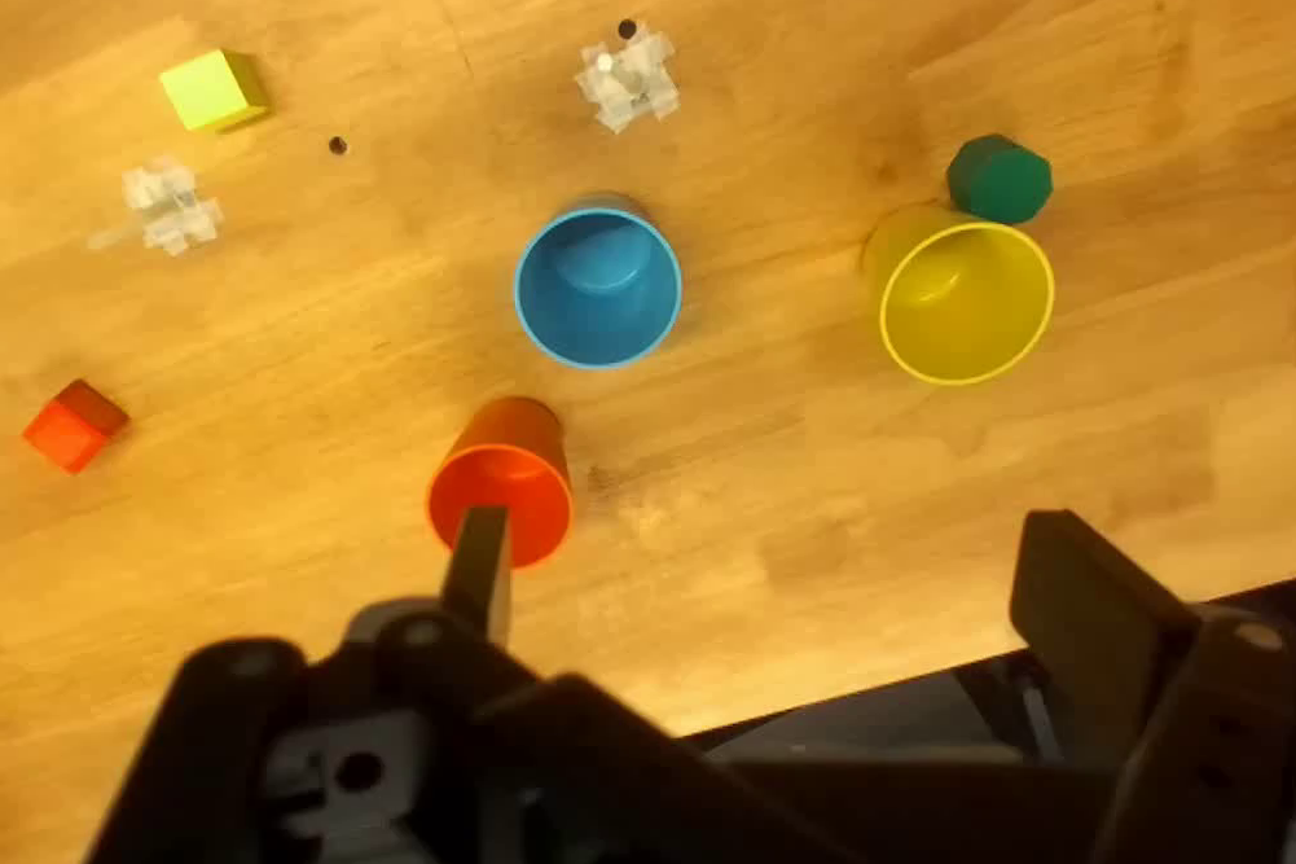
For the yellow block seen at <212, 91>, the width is 4 centimetres.
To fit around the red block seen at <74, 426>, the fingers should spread 5 centimetres.
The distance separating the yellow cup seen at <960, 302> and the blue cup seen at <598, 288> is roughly 19 centimetres.
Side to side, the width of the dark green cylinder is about 5 centimetres.
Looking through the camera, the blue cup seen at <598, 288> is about 52 centimetres away.
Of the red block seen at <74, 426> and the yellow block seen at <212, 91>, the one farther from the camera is the red block.
